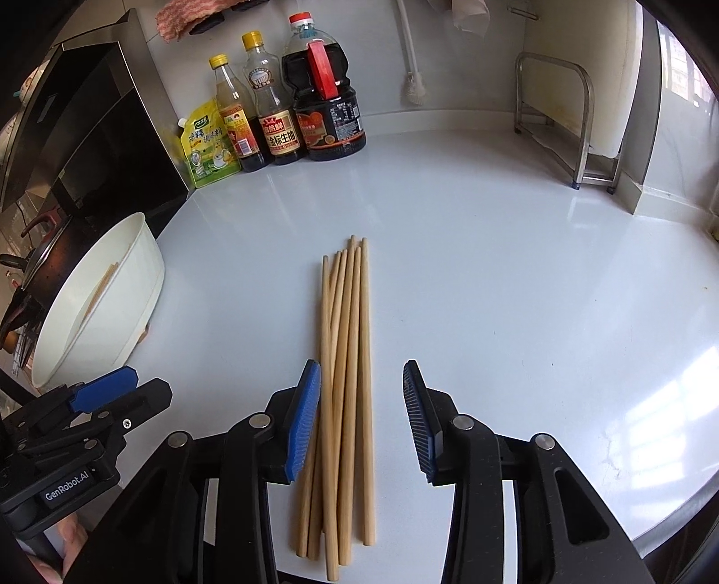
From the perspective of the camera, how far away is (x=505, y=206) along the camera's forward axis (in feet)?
0.829

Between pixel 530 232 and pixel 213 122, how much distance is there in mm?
580

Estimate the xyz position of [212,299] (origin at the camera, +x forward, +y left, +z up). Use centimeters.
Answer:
(25.1, 15.1, 0.7)

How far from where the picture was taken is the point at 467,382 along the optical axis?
0.159 metres

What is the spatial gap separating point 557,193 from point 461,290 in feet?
0.702

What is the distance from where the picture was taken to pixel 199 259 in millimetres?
304

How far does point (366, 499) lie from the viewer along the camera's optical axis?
12.5 centimetres

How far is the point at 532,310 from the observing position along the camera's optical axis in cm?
17.7

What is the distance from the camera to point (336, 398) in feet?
0.543

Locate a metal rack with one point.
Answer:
[588, 112]

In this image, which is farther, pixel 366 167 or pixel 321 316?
pixel 366 167

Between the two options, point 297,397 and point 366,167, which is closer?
point 297,397

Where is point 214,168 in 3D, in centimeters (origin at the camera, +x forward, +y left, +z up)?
(45.8, 30.3, 28.6)

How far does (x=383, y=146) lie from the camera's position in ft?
1.297

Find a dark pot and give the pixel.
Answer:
(32, 270)

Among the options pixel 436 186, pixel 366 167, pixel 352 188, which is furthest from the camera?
pixel 366 167

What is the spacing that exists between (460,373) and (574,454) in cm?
9.7

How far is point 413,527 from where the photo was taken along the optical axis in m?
0.113

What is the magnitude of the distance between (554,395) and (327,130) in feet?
1.393
